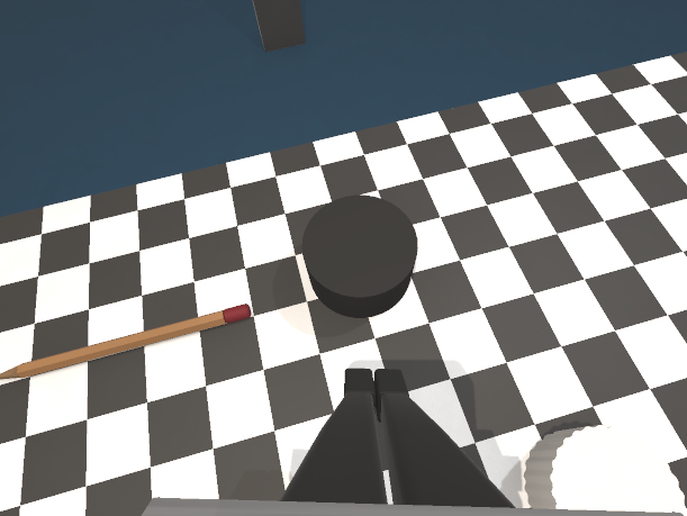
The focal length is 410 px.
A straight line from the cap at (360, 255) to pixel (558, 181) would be 5.6 inches long.
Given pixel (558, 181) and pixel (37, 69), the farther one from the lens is pixel (37, 69).
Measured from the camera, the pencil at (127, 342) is 8.3 inches away.
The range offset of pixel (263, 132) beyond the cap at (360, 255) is 37.8 inches.
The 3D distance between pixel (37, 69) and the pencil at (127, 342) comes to 61.9 inches.
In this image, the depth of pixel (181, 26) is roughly 54.8 inches.
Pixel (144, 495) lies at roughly 7.4 inches from the camera.
